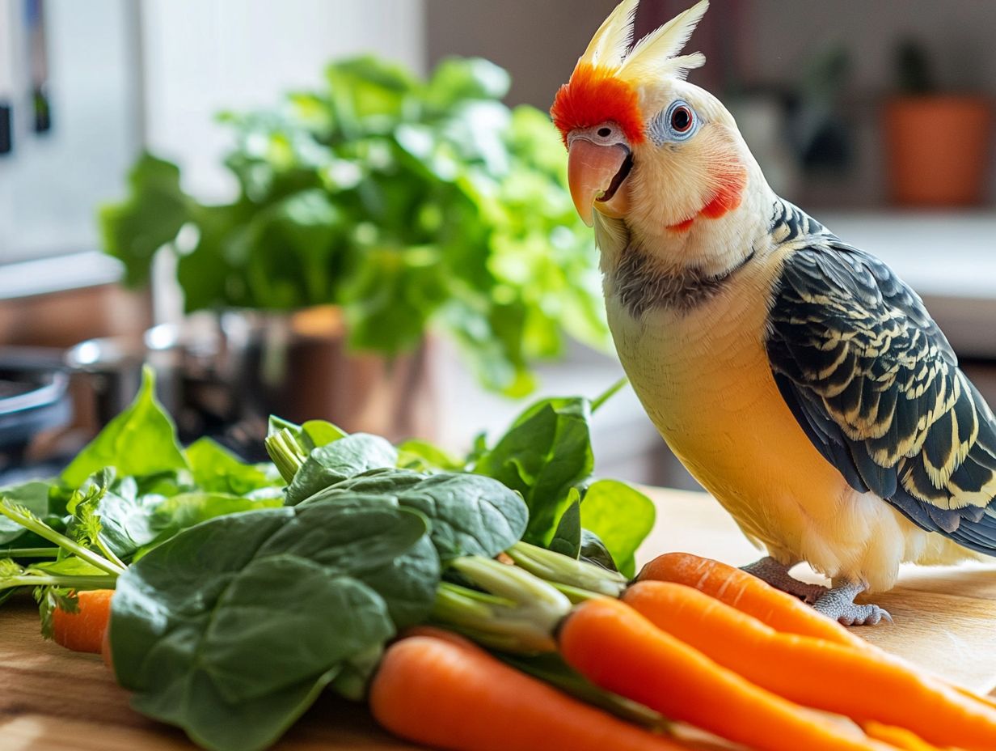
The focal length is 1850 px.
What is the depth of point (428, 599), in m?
0.717
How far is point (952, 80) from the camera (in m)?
1.492
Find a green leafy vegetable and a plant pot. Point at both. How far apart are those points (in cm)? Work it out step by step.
Green leafy vegetable: pixel (387, 217), depth: about 119.7 cm
Plant pot: pixel (324, 374), depth: about 118.4 cm
Difference across the image: about 11.0 cm
Depth difference = 119.7 - 118.4 = 1.3 cm
Straight-line distance = sqrt(difference across the image^2 + depth difference^2) = sqrt(11.0^2 + 1.3^2) = 11.1 cm
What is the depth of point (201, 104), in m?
1.360
